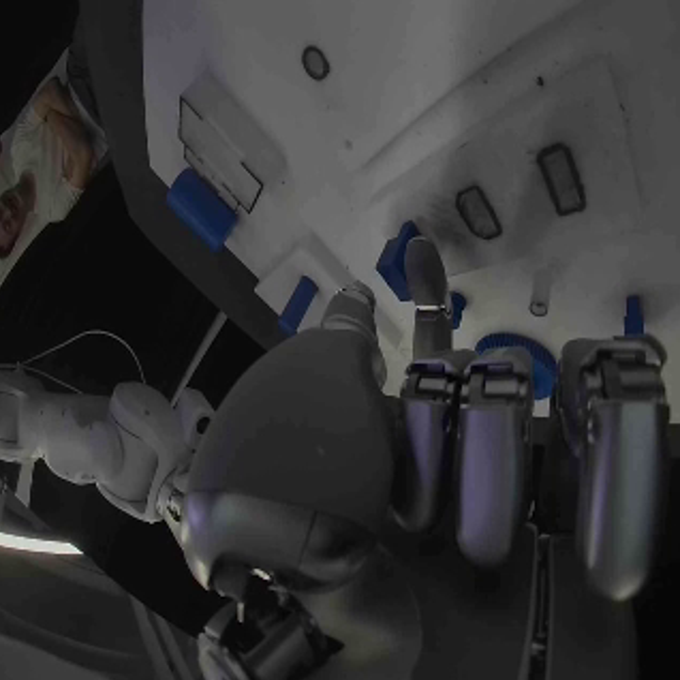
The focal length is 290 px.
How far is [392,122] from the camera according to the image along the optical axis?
10.2cm

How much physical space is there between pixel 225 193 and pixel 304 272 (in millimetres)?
80

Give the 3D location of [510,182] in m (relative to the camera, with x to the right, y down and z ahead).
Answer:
(0.063, -0.048, 0.092)

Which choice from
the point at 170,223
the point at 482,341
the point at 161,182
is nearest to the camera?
the point at 482,341

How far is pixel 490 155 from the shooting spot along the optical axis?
0.09 meters

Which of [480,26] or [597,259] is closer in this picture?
[480,26]

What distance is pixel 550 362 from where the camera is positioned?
0.16 m

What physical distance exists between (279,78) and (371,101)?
0.05m

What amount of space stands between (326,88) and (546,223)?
0.10 m

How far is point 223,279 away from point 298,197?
0.30 m

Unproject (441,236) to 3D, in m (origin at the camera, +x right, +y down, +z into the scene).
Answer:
(0.049, -0.041, 0.134)

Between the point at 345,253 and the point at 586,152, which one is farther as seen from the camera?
the point at 345,253

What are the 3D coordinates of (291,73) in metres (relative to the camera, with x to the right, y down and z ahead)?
(-0.024, -0.092, 0.108)

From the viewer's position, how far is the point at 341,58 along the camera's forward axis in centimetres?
9.2

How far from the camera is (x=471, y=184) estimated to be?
103 millimetres

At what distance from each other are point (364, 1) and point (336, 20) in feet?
0.04

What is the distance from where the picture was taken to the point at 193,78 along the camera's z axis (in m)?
0.15

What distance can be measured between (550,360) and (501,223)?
9.9 cm

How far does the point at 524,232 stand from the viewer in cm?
10.3

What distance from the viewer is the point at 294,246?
240mm

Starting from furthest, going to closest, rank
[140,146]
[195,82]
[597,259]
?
[140,146], [195,82], [597,259]

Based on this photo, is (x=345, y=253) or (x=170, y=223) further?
(x=170, y=223)

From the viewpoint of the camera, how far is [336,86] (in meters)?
0.10
